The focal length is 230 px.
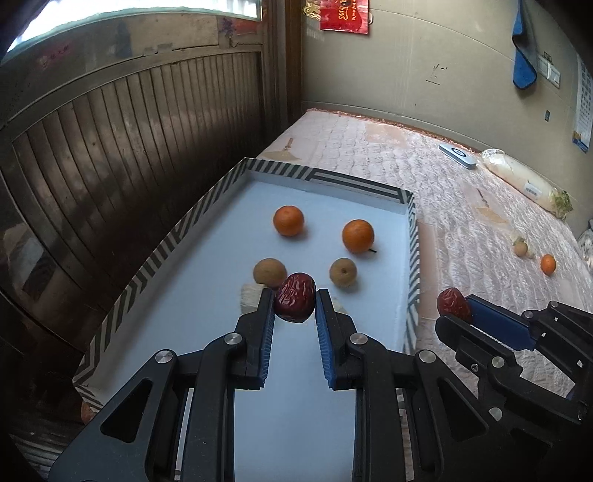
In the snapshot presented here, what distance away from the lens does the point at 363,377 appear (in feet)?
0.204

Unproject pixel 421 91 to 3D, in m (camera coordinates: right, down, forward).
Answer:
(0.437, -0.518, 0.563)

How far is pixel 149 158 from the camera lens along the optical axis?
0.272 metres

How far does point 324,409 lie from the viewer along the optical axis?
0.129 m

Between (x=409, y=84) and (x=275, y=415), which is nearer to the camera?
(x=275, y=415)

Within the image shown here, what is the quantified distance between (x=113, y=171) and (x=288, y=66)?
2.049 ft

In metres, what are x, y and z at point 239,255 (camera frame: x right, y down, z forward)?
(-0.054, 0.013, 0.223)

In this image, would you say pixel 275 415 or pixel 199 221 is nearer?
pixel 275 415

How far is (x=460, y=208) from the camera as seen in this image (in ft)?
0.940

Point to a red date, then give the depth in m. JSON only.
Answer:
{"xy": [295, 302], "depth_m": 0.110}

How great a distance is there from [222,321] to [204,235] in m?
0.105

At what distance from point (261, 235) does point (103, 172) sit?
22.0 centimetres

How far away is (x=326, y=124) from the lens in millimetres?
496

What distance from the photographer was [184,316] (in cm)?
17.6

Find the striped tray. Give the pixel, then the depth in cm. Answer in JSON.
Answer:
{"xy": [155, 255], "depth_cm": 18.1}

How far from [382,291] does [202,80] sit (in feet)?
1.445

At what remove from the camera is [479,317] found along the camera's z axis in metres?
0.098

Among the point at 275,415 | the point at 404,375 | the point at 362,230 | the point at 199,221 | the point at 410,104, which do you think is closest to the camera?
the point at 404,375

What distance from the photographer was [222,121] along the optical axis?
426mm
